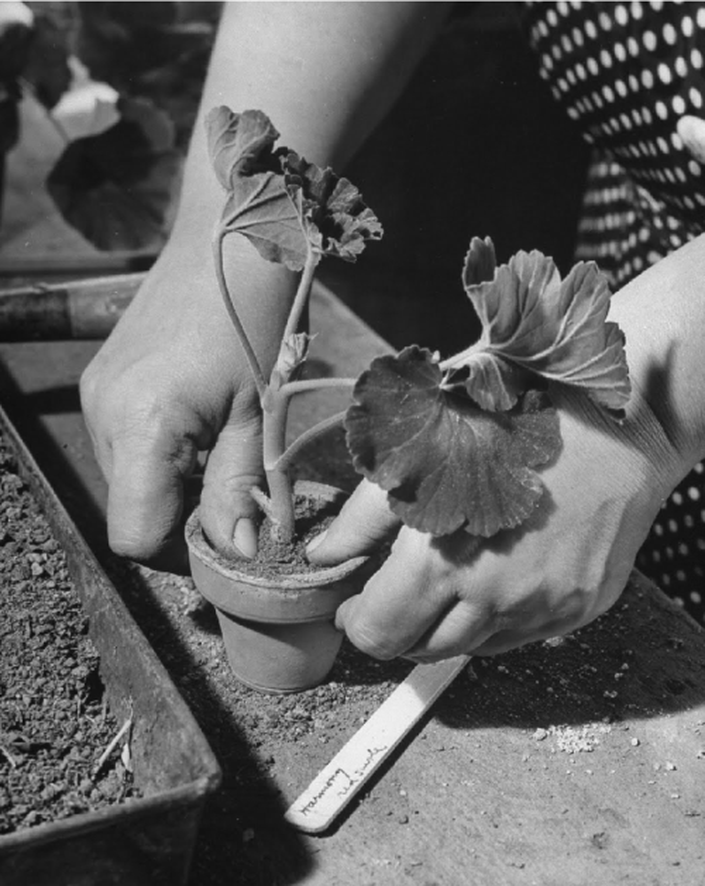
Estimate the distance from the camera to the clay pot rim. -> The clay pot rim sits 563 mm from the camera.
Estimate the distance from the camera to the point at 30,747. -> The point at 30,747 sits 547 mm from the camera.
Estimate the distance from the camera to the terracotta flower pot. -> The terracotta flower pot sits 569 mm from the camera.
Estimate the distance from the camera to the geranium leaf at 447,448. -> The geranium leaf at 447,448 sits 520 mm from the camera.
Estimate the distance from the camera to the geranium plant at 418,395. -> The geranium plant at 418,395 sits 519 mm from the camera.
